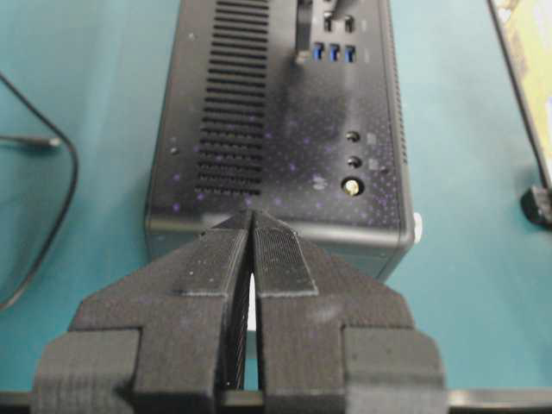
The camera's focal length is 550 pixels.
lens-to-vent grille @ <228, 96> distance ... 263 mm
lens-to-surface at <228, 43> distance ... 281 mm
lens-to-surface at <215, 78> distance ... 267 mm
